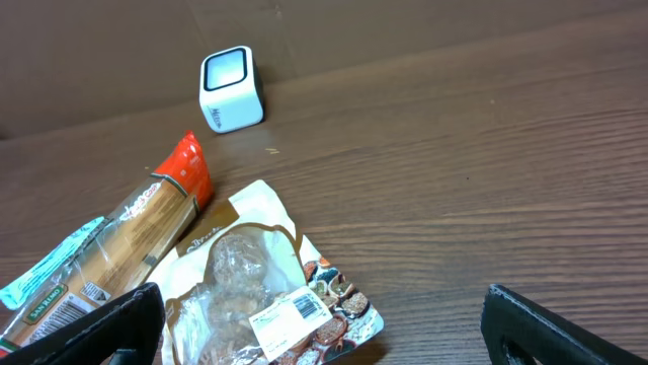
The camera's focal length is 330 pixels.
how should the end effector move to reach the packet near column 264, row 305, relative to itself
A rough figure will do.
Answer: Left: 42 mm, down: 110 mm, forward: 107 mm.
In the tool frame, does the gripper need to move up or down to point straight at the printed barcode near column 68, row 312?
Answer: Down.
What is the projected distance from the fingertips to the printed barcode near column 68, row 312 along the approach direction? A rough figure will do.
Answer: Approx. 121 mm.
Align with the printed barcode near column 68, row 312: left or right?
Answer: Left.
